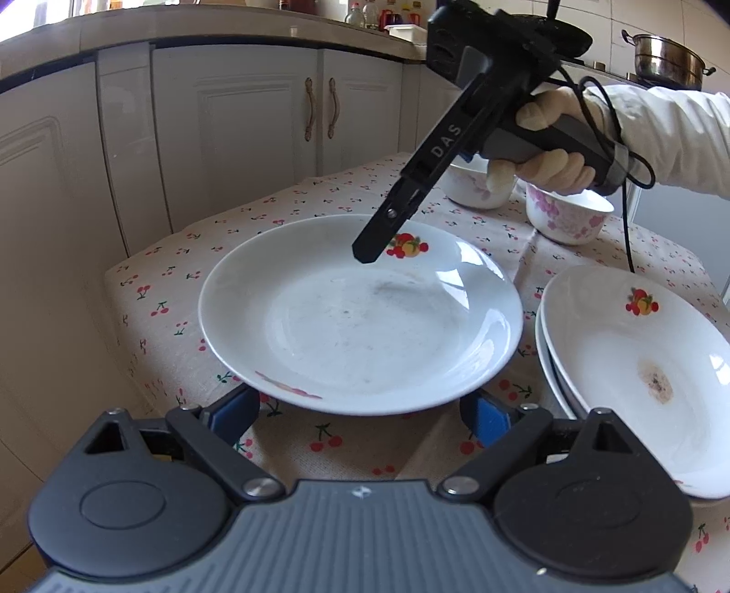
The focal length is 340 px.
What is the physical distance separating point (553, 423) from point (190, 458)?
101 mm

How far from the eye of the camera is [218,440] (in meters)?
0.077

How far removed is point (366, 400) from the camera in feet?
0.468

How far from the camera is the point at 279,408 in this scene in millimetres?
157

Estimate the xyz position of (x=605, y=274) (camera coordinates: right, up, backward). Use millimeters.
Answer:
(174, 23, -197)

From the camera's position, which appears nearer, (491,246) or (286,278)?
(286,278)

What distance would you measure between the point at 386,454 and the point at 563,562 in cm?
10.9

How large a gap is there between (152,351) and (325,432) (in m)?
0.128

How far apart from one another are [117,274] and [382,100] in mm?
844

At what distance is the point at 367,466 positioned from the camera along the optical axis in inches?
5.28

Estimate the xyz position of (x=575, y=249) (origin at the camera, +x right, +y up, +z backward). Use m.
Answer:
(0.233, 0.062, -0.315)

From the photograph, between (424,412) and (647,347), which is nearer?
(424,412)

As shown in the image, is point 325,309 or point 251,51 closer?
point 325,309

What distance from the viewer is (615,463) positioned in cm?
5.5

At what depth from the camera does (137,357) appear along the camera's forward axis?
8.01 inches

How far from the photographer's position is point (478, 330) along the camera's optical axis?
0.572 ft

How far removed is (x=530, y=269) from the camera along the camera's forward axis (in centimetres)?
27.1

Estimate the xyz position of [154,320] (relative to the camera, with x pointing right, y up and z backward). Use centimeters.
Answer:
(-14.3, -1.0, -20.4)

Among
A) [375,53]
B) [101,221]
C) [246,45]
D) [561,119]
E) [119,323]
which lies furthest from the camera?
[375,53]

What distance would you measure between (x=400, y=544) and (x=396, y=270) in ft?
0.662

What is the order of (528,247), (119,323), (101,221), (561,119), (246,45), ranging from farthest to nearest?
1. (246,45)
2. (101,221)
3. (528,247)
4. (119,323)
5. (561,119)

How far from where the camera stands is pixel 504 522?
4.7 cm

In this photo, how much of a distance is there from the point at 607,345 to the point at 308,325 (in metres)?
0.202
